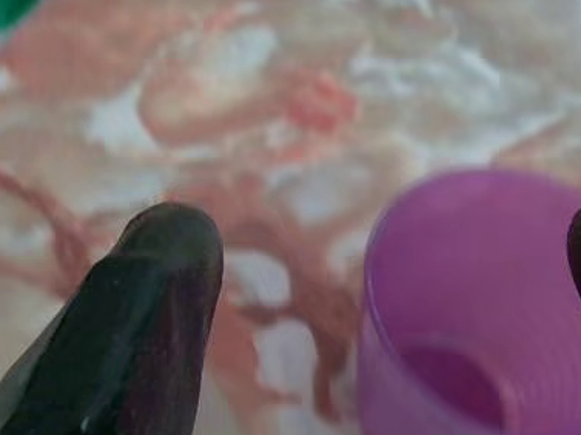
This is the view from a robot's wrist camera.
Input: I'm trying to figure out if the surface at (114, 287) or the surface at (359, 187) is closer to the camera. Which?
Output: the surface at (114, 287)
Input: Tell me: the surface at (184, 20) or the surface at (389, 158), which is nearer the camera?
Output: the surface at (389, 158)
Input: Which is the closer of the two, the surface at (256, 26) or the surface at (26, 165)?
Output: the surface at (26, 165)
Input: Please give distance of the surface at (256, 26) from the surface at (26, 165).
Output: 5.6 inches
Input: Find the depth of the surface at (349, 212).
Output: 10.1 inches
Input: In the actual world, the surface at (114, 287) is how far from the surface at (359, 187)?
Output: 8.0 inches
